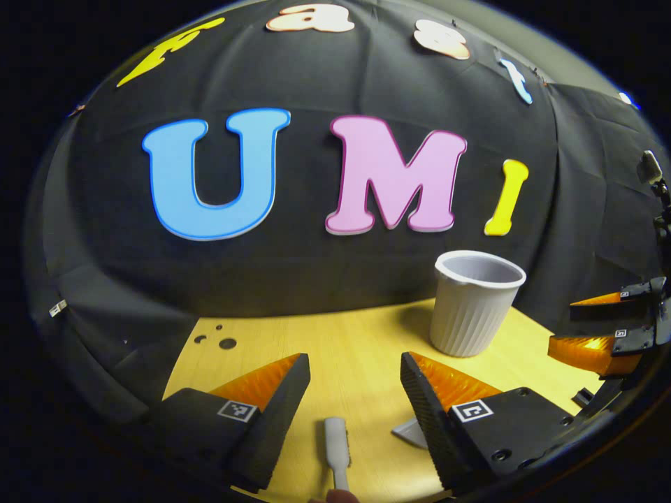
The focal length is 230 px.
Need depth of the bin located at <474, 301> from the camera. In mm, please. -> 356 millimeters
Checking: how far is the wooden desktop located at <356, 335> from my camera right now, in mm? -> 532 millimeters
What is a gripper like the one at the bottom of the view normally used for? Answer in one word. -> Grasping
Checking: how far is the spot at pixel <302, 103> from my camera right now, in mm? -> 304 millimeters
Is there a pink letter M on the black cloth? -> Yes, there is.
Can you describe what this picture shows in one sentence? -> A gripper with black and orange fingers reaches over a light wooden surface holding a ribbed whitish container and a grey-handled object, with colourful letters on a black cloth behind.
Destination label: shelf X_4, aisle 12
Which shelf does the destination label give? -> The label gives shelf X_4.
